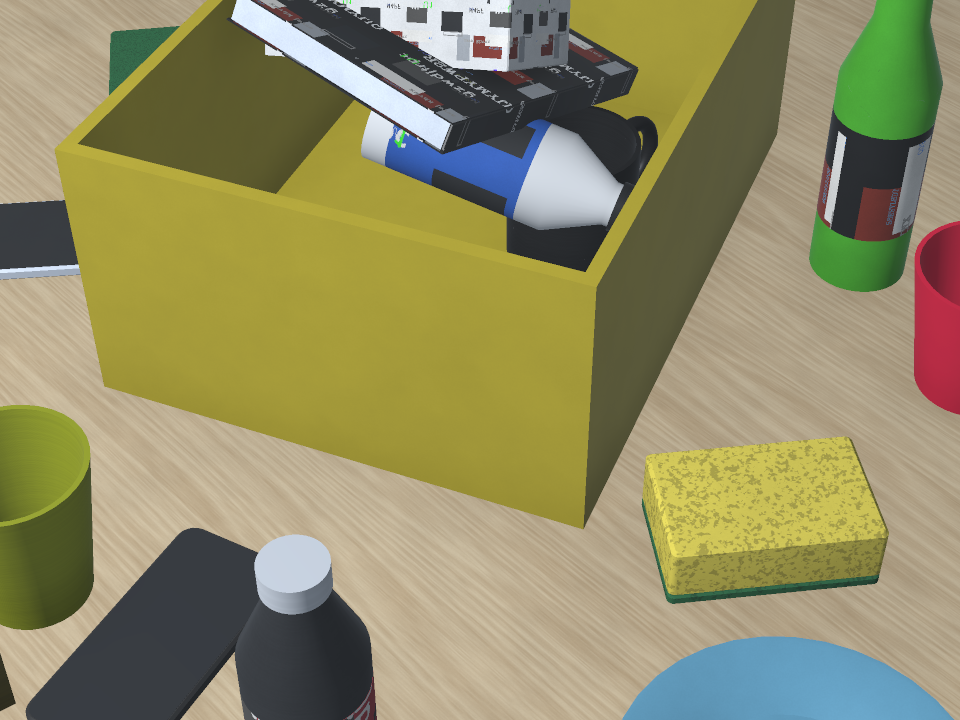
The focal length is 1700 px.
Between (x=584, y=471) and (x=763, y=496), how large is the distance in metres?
0.09

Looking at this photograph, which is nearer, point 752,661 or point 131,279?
point 752,661

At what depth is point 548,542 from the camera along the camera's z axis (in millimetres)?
909

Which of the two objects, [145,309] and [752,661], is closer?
[752,661]

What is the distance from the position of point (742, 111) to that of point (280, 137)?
0.30 metres

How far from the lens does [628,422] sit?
37.67 inches

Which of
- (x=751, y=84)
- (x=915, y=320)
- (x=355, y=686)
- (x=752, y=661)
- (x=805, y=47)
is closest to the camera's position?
(x=355, y=686)

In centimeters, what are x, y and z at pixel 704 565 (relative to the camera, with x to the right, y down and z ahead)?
(11.4, 10.4, 85.9)

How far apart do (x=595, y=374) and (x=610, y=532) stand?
0.11 m

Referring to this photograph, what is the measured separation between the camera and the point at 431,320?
33.83 inches

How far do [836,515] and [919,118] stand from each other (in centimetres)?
25.4

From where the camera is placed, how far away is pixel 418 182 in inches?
45.06

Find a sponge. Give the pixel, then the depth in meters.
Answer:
[762,519], 0.868 meters

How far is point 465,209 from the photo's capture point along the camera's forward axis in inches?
44.18

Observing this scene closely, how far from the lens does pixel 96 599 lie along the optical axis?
2.893 ft

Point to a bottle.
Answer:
[303,641]

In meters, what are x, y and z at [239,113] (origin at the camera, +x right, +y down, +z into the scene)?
(-0.150, -0.153, 1.056)

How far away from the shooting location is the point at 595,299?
807 mm

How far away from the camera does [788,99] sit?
1.22m
